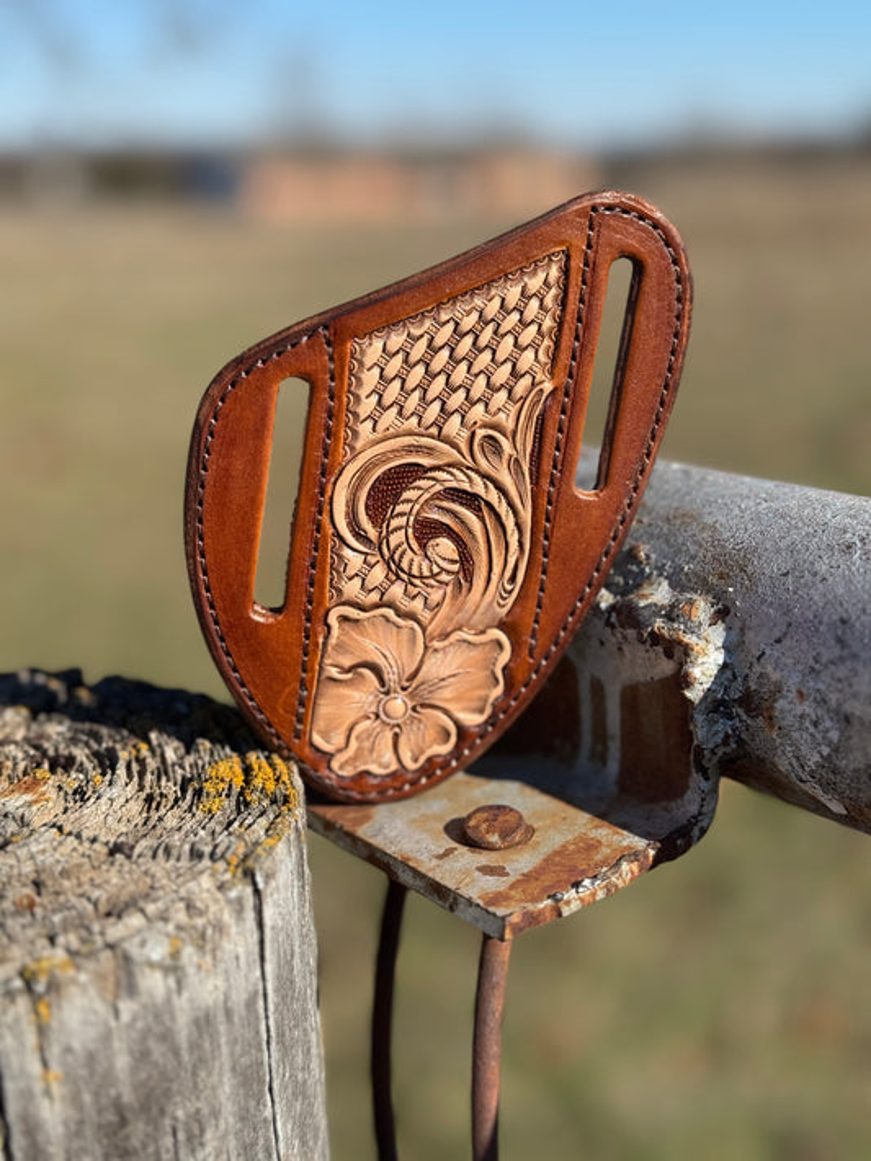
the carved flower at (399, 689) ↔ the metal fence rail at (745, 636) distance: 2.5 in
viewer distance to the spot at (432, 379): 11.4 in
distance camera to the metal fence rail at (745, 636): 11.5 in
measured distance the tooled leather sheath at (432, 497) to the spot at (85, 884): 3.5 in
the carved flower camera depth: 12.0 in
